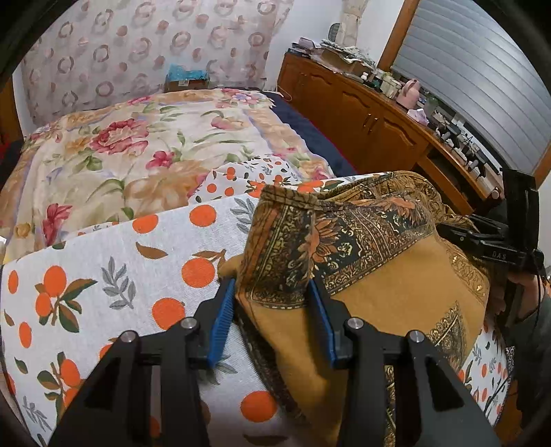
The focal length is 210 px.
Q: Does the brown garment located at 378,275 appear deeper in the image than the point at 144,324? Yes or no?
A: yes
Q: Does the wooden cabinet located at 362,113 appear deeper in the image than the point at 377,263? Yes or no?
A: yes
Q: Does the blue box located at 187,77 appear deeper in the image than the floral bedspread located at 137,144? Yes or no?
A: yes
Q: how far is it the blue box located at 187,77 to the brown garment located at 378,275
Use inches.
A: 67.8 inches
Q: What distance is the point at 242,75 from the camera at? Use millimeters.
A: 1482 millimeters
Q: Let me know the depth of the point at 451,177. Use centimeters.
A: 82.0 centimeters
